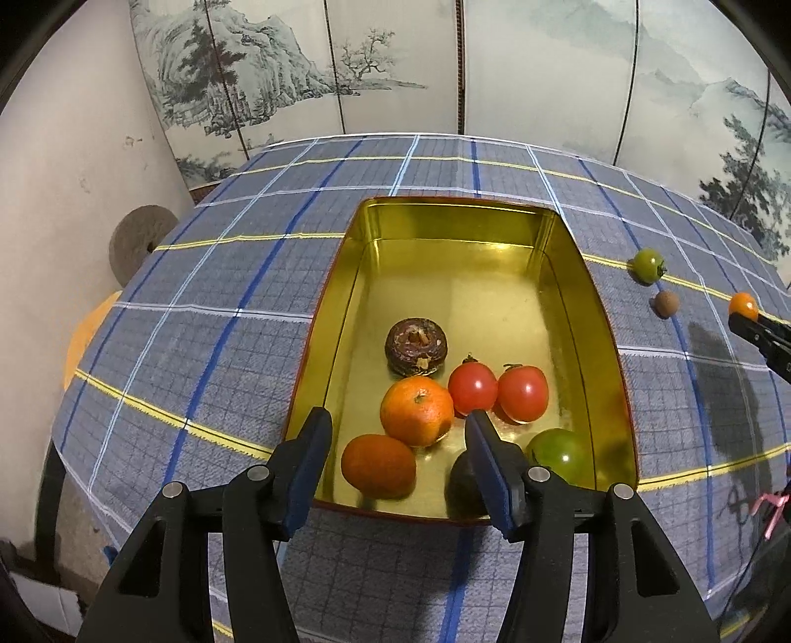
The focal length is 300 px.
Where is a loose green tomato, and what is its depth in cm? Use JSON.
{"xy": [648, 265], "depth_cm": 21.7}
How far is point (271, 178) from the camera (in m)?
0.416
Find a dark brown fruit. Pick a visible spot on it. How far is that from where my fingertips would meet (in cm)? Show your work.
Where the fingertips would meet: pixel (395, 413), depth ≈ 13.1 cm
Dark brown fruit: pixel (417, 346), depth ≈ 18.5 cm
Ahead = object depth - fingertip depth = 18.5 - 13.1 = 5.4 cm
Right of the fingertips ≈ 1.3 cm
Down from the fingertips ≈ -2.7 cm
Straight-line distance = sqrt(ahead^2 + right^2 + down^2) = sqrt(5.4^2 + 1.3^2 + (-2.7)^2) = 6.2 cm
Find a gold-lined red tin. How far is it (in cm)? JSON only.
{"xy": [445, 223], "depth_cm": 25.8}
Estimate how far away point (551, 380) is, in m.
0.188
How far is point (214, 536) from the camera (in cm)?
13.4
